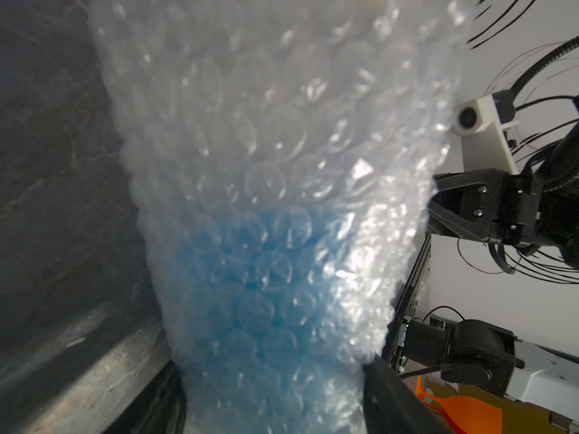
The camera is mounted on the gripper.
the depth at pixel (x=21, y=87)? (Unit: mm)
67 mm.
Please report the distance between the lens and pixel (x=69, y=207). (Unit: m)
0.078 m.
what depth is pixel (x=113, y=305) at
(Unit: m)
0.092 m.
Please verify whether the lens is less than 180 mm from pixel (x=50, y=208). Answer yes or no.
Yes.
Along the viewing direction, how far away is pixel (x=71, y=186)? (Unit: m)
0.078 m.
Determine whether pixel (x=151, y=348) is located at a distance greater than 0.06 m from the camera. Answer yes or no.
Yes.
